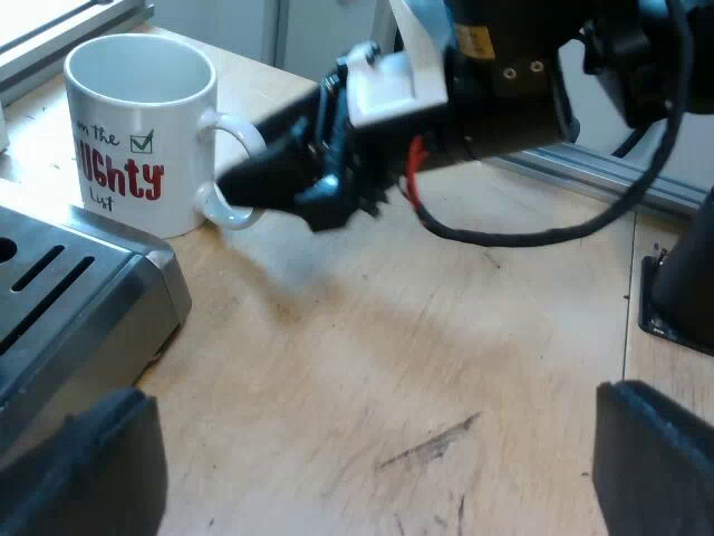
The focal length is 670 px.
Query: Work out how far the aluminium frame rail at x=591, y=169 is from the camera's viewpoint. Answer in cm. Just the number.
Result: 53.1
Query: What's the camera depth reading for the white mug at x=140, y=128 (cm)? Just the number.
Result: 35.8
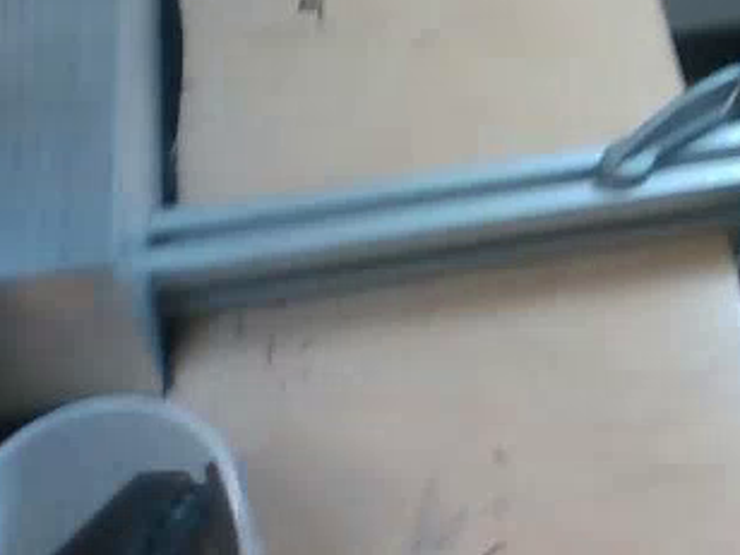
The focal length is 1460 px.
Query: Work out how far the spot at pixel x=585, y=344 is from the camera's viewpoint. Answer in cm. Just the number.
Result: 54.8
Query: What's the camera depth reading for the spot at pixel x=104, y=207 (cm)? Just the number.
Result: 50.7
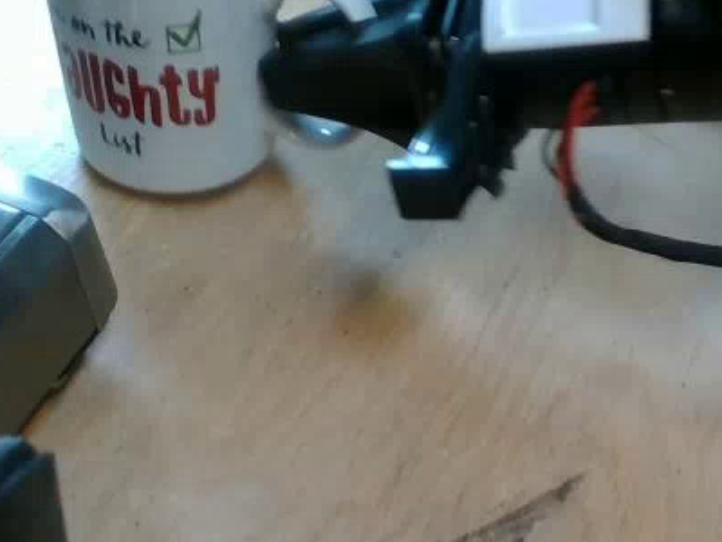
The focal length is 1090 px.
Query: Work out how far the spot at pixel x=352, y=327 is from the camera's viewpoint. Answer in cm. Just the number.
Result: 39.6
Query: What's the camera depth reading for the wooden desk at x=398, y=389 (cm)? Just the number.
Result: 37.8
